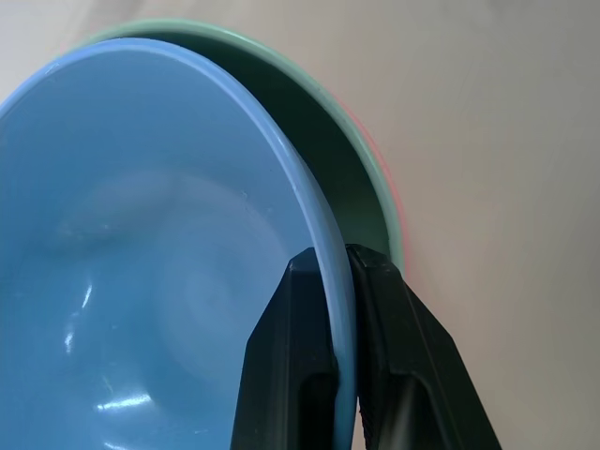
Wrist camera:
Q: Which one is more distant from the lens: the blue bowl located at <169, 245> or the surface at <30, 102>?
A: blue bowl located at <169, 245>
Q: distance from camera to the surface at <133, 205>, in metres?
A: 0.135
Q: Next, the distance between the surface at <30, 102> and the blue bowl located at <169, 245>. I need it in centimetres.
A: 6.1
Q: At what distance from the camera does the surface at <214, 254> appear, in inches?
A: 5.1
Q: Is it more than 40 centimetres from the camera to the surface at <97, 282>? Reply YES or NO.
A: NO
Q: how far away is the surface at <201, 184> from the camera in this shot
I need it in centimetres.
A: 12.5
